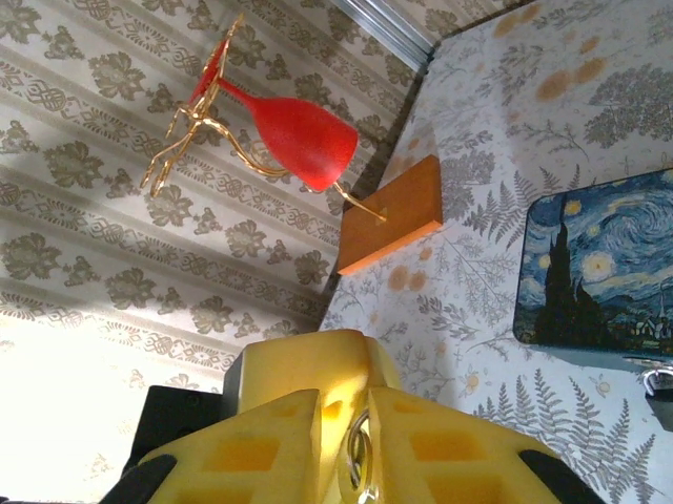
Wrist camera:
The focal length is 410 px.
The distance from the camera to the spot at pixel (653, 461) comes out to 283 mm.
Between the Starry Night tin at pixel (595, 267) and the spot at pixel (63, 147), the distance is 650 mm.
The camera sees the Starry Night tin at pixel (595, 267) at a depth of 290 mm.
In camera coordinates, the spot at pixel (52, 70) has a depth of 548 mm.
Of the spot at pixel (251, 437) and the spot at pixel (69, 414), the more remote from the camera is the spot at pixel (69, 414).
Looking through the camera, the spot at pixel (146, 79) is about 602 mm away.
From the viewpoint of this photo, the spot at pixel (203, 125) is 649 mm away.
Measured from the camera, the spot at pixel (63, 147) is 566 mm away.
